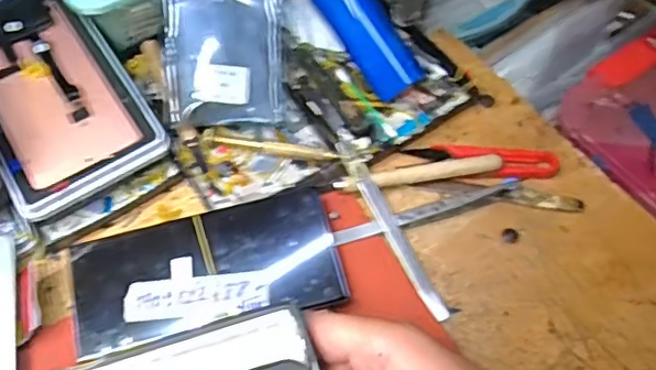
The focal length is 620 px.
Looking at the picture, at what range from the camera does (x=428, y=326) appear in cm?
37.7

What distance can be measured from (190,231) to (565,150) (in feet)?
0.849

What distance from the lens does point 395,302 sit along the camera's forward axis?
383 millimetres

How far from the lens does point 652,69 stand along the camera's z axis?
1.677 feet

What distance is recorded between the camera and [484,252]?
0.405m

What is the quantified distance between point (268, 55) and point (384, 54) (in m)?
0.080

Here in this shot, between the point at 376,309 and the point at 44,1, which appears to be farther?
the point at 44,1

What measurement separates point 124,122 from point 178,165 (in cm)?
4.9

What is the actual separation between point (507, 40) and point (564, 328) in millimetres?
307

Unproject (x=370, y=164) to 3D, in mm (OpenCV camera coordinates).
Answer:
(27, -13, 425)

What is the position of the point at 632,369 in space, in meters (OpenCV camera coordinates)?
(0.172, 0.106, 0.370)

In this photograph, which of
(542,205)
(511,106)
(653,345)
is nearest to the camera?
(653,345)

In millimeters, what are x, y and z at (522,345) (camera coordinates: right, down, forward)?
(113, 94, 376)

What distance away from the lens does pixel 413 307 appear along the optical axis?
382mm

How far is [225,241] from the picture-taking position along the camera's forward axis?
1.239ft

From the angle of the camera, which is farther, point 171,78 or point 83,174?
point 171,78

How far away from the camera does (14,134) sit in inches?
15.19

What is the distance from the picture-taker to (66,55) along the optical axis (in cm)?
42.0

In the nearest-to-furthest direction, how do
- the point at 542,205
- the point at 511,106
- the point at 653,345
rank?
the point at 653,345 < the point at 542,205 < the point at 511,106

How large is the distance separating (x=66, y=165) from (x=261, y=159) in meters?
0.129

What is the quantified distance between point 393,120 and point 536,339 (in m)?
0.174

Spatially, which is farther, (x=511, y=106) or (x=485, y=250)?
(x=511, y=106)

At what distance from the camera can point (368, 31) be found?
428mm
